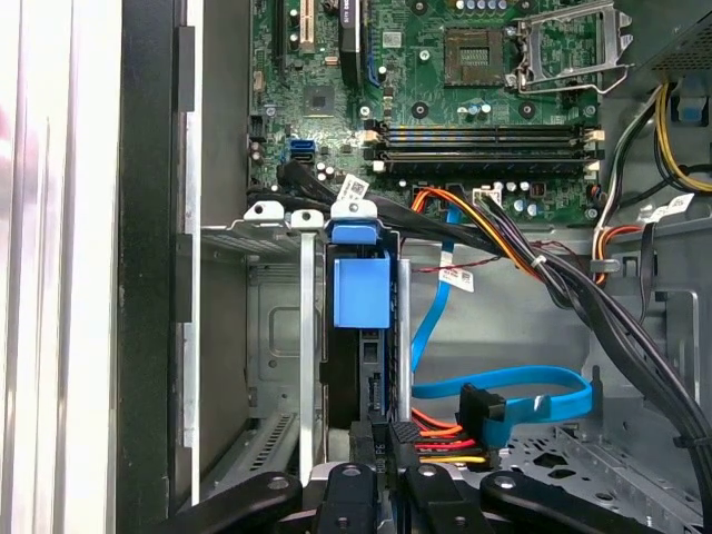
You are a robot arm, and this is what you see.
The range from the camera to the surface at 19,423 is 33.1 centimetres.
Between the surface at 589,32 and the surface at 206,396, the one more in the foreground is the surface at 206,396.
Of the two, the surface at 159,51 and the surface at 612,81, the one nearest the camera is the surface at 159,51.
